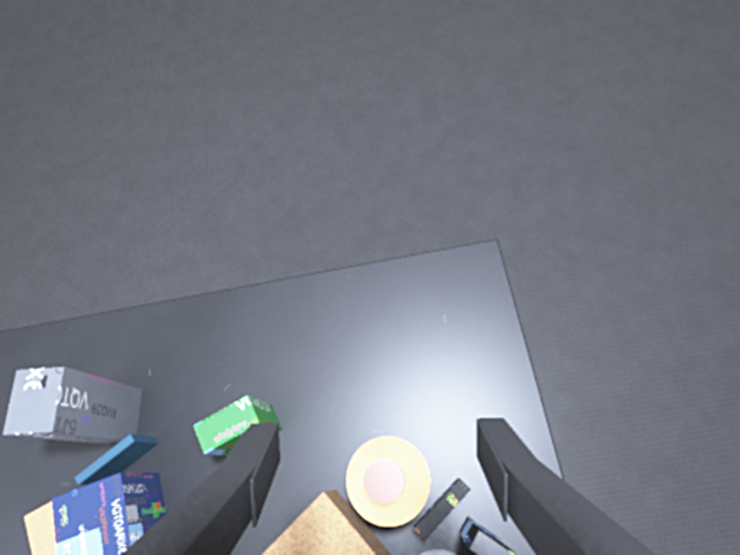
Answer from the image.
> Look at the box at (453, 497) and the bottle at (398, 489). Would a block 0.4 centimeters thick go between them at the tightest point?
yes
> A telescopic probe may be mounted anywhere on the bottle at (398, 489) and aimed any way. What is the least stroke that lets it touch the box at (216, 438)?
about 9.1 centimeters
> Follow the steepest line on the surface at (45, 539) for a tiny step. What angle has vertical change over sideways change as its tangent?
about 0 degrees
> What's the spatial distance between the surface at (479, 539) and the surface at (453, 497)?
about 9.1 centimeters
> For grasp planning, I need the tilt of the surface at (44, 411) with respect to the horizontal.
about 0 degrees
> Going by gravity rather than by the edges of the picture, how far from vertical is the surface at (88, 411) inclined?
about 0 degrees
